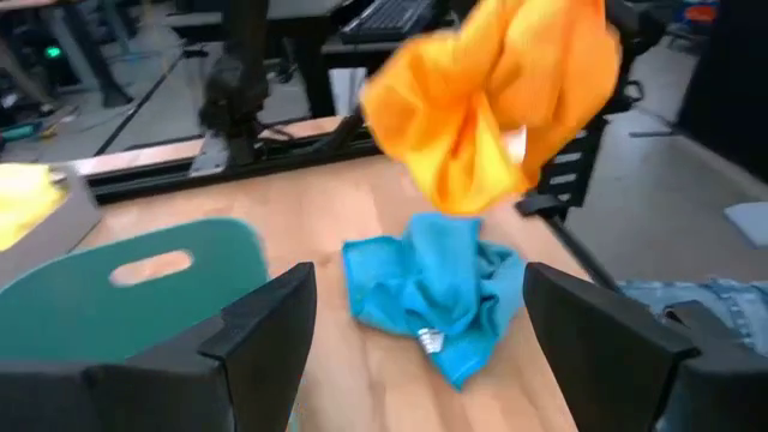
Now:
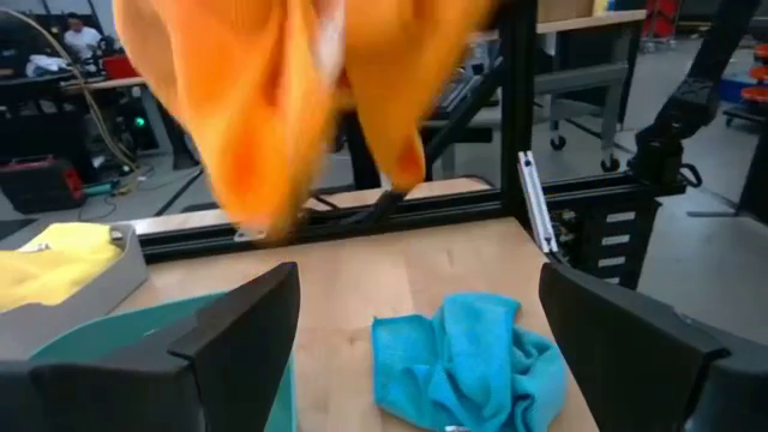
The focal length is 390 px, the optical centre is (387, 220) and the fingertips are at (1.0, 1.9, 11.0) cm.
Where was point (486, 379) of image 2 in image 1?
[454, 286]
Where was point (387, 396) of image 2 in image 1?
[362, 310]
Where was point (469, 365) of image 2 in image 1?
[438, 275]
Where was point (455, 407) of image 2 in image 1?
[426, 312]
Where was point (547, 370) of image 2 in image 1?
[509, 274]
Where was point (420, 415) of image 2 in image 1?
[395, 323]
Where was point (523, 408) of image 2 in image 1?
[488, 307]
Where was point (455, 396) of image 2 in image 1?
[426, 303]
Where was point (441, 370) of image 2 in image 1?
[411, 282]
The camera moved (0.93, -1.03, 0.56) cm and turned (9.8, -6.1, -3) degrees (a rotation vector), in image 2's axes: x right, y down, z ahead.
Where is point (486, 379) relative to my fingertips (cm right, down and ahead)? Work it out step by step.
In image 1: (454, 286)
Lens distortion: small, but the shift is too small to rely on once the turn is undone
Estimated depth ≈ 30.2 cm
Right of the camera ≈ 7.7 cm
Down from the camera ≈ 12.5 cm
Offset = (right, down, depth) − fingertips = (7.7, 12.5, 30.2) − (1.0, 1.9, 11.0) = (6.7, 10.6, 19.2) cm
Between the fingers? no
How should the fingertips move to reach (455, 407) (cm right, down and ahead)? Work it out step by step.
In image 1: (426, 312)
Lens distortion: small, but the shift is too small to rely on once the turn is undone
Estimated depth ≈ 30.4 cm
Right of the camera ≈ 5.4 cm
Down from the camera ≈ 14.7 cm
Offset = (right, down, depth) − fingertips = (5.4, 14.7, 30.4) − (1.0, 1.9, 11.0) = (4.4, 12.8, 19.4) cm
Between the fingers? no
